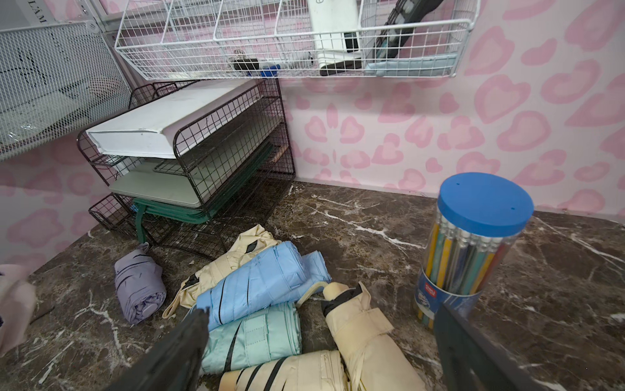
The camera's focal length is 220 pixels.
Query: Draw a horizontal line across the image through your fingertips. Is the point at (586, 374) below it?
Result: Yes.
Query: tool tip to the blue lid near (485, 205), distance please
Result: I estimate 0.180 m.
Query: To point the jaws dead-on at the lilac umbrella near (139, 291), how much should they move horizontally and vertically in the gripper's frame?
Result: Move the gripper 0.297 m left and 0.212 m down.
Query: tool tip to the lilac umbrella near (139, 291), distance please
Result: I estimate 0.416 m.
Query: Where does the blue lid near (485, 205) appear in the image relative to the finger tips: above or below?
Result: In the image, the blue lid near (485, 205) is above the finger tips.
